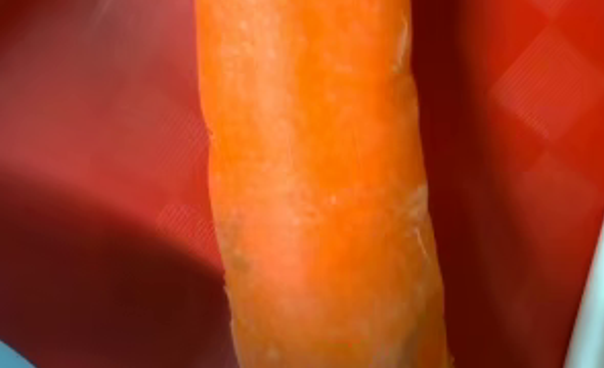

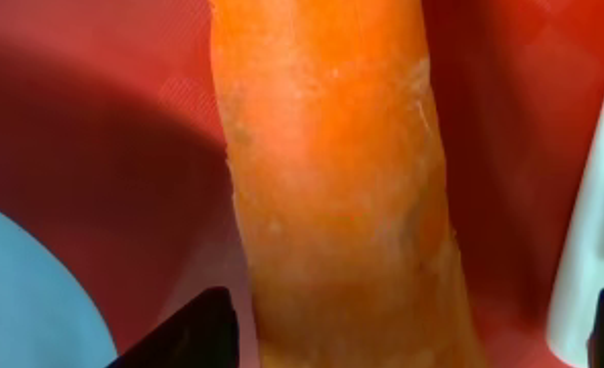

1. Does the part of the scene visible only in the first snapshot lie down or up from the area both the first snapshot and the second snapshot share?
Up.
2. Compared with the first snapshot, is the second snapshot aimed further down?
Yes.
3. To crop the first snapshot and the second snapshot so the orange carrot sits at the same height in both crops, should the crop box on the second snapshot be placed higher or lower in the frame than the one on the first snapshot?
Higher.
